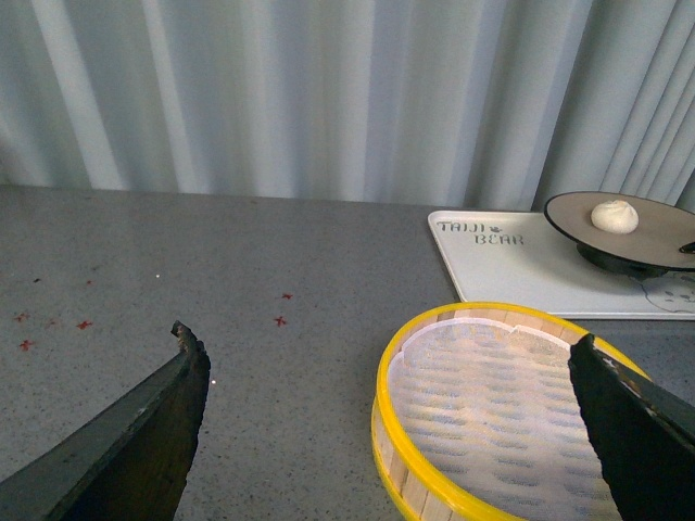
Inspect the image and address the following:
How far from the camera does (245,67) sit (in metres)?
0.649

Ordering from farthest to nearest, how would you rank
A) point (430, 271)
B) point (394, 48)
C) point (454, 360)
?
point (394, 48)
point (430, 271)
point (454, 360)

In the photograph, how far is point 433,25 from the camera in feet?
2.061

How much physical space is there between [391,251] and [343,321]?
182mm

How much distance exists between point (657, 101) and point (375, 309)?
0.552 metres

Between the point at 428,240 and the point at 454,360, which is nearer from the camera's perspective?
the point at 454,360

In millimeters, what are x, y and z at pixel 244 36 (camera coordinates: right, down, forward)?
(-148, -334, 624)

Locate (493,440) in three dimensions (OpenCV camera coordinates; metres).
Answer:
(0.115, 0.136, 0.339)

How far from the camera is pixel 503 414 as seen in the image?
0.359m

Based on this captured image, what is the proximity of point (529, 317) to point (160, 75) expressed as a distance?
615mm

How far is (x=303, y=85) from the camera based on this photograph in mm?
685

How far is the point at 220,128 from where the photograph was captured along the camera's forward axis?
0.723 metres

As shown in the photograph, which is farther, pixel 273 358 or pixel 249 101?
pixel 249 101

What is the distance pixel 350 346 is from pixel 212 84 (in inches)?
19.31

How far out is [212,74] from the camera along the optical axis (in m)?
0.676

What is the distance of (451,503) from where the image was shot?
0.791 ft

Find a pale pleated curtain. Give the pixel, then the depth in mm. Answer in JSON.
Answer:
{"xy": [327, 98], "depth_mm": 691}

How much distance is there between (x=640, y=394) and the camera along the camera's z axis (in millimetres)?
79
